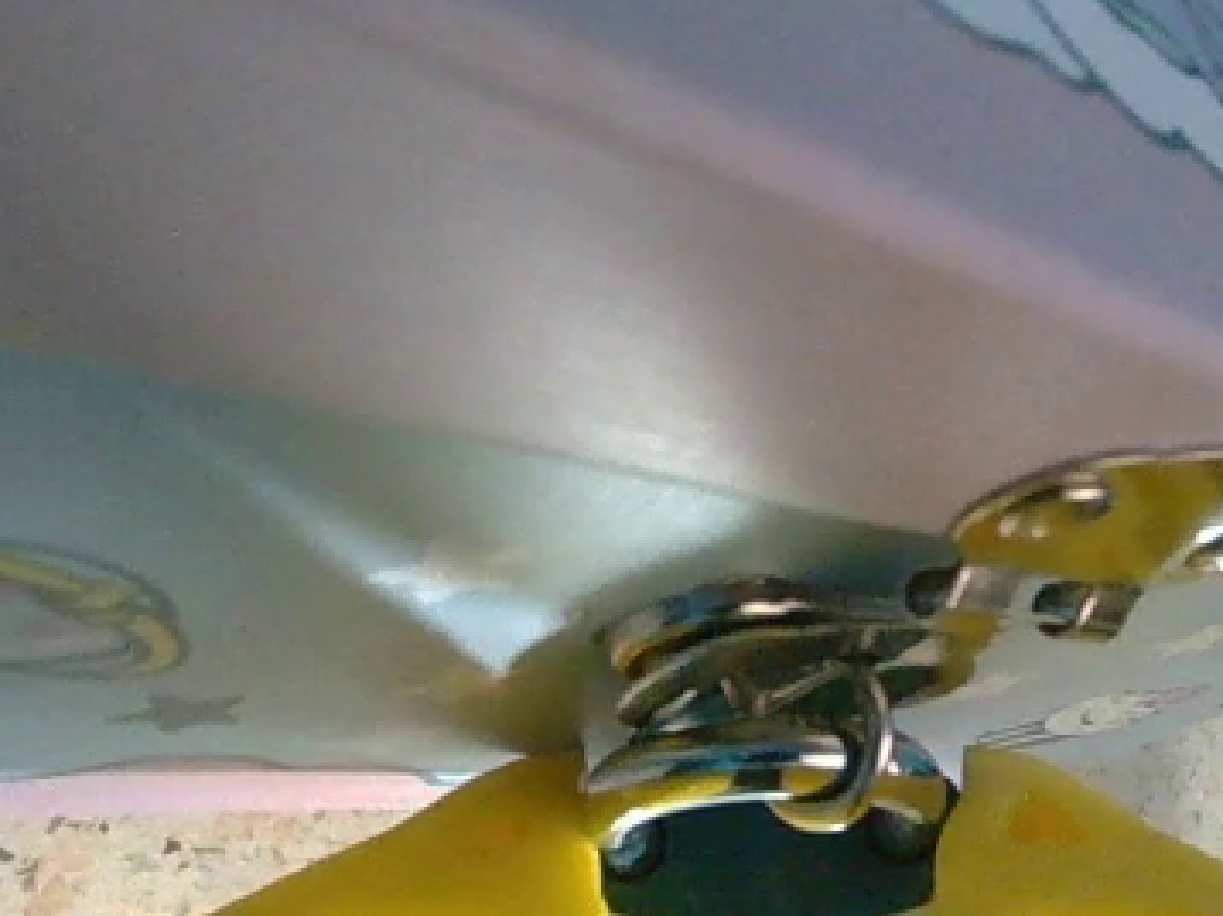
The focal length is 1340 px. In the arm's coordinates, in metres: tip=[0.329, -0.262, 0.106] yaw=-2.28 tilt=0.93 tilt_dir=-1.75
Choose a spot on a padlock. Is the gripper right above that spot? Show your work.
Padlock: at (753, 910)
Spot straight below the gripper: (769, 838)
Offset right in the image ≈ -0.006 m
Offset up in the image ≈ -0.002 m
Image right, in the arm's axes = (cos(yaw), sin(yaw)) = (cos(-2.28), sin(-2.28)) = (-0.651, -0.759)
Image up, in the arm's axes = (-sin(yaw), cos(yaw)) = (0.759, -0.651)
Move = offset right × image right + offset up × image up = -0.006 × (-0.651, -0.759) + (-0.002) × (0.759, -0.651) = (0.002, 0.006) m
New position = tip + move = (0.329, -0.262) + (0.002, 0.006) = (0.331, -0.256) m
Length of the move = √(0.002² + 0.006²) = 0.006 m
Lined up (within 0.02 m)? 0.006 < 0.02, so yes
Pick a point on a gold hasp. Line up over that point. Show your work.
Gold hasp: at (1135, 521)
Spot straight below the gripper: (769, 838)
Offset right in the image ≈ -0.003 m
Offset up in the image ≈ 0.026 m
Image right, in the arm's axes = (cos(yaw), sin(yaw)) = (cos(-2.28), sin(-2.28)) = (-0.651, -0.759)
Image up, in the arm's axes = (-sin(yaw), cos(yaw)) = (0.759, -0.651)
Move = offset right × image right + offset up × image up = -0.003 × (-0.651, -0.759) + 0.026 × (0.759, -0.651) = (0.022, -0.015) m
New position = tip + move = (0.329, -0.262) + (0.022, -0.015) = (0.351, -0.277) m
Length of the move = √(0.022² + (-0.015)²) = 0.027 m
Already lined up (within 0.02 m)? 0.027 ≥ 0.02, so no
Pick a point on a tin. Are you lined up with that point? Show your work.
Tin: at (684, 217)
Spot straight below the gripper: (769, 838)
Offset right in the image ≈ -0.039 m
Offset up in the image ≈ 0.042 m
Image right, in the arm's axes = (cos(yaw), sin(yaw)) = (cos(-2.28), sin(-2.28)) = (-0.651, -0.759)
Image up, in the arm's axes = (-sin(yaw), cos(yaw)) = (0.759, -0.651)
Move = offset right × image right + offset up × image up = -0.039 × (-0.651, -0.759) + 0.042 × (0.759, -0.651) = (0.057, 0.002) m
New position = tip + move = (0.329, -0.262) + (0.057, 0.002) = (0.386, -0.260) m
Length of the move = √(0.057² + 0.002²) = 0.057 m
Lined up (within 0.02 m)? 0.057 ≥ 0.02, so no
